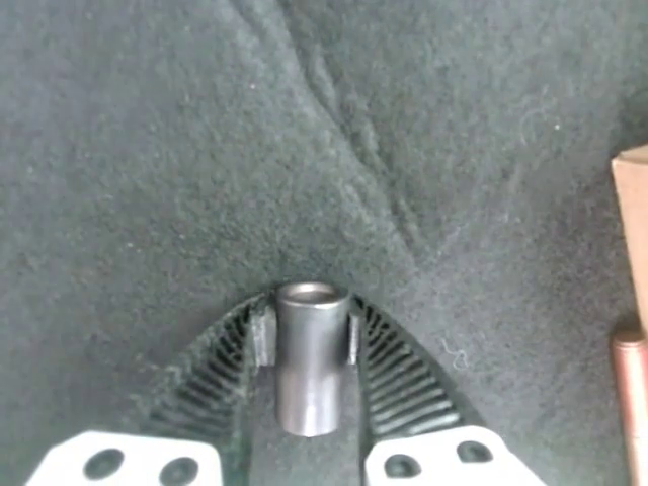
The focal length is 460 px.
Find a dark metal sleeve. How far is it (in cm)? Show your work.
Pixel: (311, 362)
Endpoints: (314, 281), (314, 435)
Apparent size = 435 − 281 = 154 px
Real size ≈ 4.1 cm
Distance = focal length × real size / apparent size = 460 × 4.1 / 154 = 12.2 cm
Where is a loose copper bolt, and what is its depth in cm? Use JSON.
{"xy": [633, 406], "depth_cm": 15.9}
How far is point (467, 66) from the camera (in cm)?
13.1
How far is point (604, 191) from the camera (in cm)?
14.4
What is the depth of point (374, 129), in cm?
13.5
